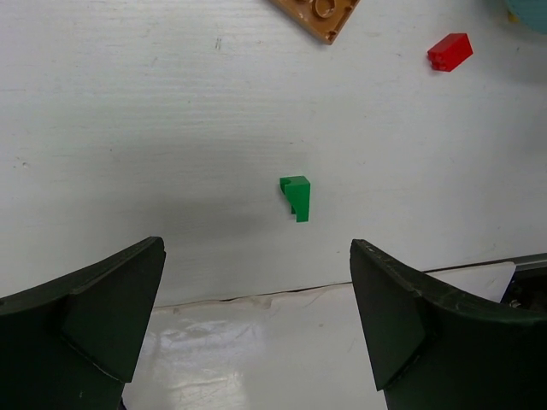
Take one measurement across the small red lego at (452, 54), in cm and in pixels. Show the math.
Real size ≈ 2.1 cm
Edges: (441, 40), (459, 63)
Size in the image = √((459 - 441)² + (63 - 40)²) = 29 px
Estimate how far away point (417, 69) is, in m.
0.239
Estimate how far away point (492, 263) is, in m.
0.352
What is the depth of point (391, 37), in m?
0.225
